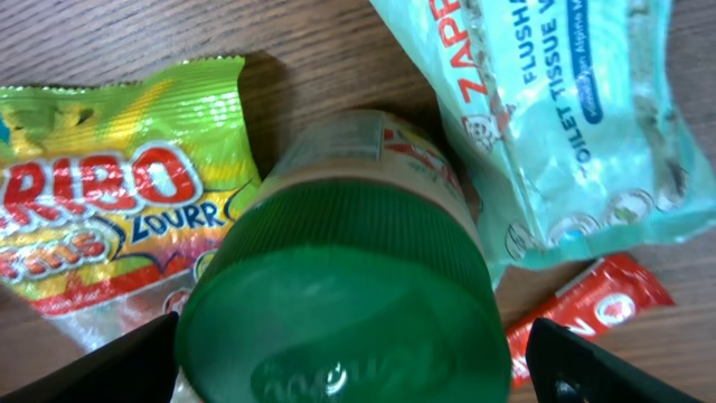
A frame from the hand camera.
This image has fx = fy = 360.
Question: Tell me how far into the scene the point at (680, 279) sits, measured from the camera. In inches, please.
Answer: 5.8 inches

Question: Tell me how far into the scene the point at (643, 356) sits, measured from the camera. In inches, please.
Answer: 6.7 inches

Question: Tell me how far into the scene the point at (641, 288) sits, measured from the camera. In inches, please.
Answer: 5.8 inches

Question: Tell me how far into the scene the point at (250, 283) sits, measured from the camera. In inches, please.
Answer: 2.4 inches

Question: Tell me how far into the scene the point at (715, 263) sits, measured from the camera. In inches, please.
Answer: 5.7 inches

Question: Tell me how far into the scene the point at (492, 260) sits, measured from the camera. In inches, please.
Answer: 4.7 inches

